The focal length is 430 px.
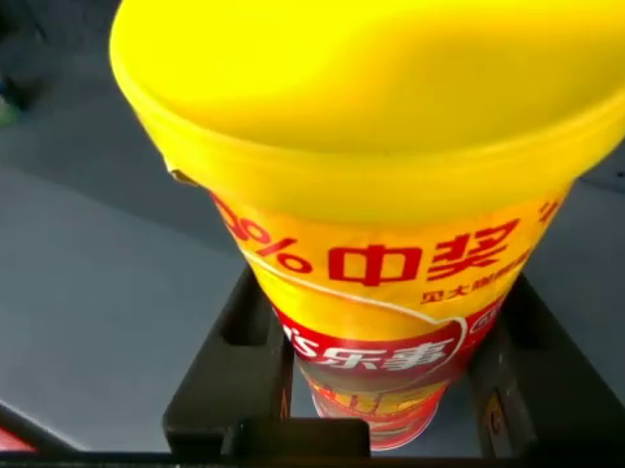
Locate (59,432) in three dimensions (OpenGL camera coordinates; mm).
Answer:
(-135, -107, -240)

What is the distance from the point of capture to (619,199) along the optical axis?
0.968 feet

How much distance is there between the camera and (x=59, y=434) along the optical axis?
0.239 m

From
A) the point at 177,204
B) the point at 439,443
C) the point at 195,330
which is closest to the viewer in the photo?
the point at 439,443

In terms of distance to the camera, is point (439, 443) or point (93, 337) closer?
point (439, 443)

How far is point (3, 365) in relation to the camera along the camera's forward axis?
266 millimetres

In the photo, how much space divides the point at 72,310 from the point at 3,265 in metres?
0.070

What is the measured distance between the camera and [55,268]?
303 millimetres

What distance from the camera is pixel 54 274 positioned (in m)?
0.301

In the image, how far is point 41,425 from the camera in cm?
24.3

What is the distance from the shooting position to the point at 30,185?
35.4cm

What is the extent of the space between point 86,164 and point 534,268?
1.148 feet

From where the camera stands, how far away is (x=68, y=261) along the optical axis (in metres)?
0.306

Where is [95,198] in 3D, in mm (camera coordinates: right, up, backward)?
(-164, 27, -339)

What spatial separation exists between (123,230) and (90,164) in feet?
0.274

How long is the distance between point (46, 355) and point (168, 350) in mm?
74

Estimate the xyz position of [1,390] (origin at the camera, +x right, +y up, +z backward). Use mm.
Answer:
(-176, -89, -256)

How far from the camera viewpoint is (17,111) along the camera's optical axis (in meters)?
0.393

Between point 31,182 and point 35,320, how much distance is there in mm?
130

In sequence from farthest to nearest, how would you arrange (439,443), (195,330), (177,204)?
(177,204), (195,330), (439,443)

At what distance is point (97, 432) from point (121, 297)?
0.267 feet

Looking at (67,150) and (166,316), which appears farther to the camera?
(67,150)
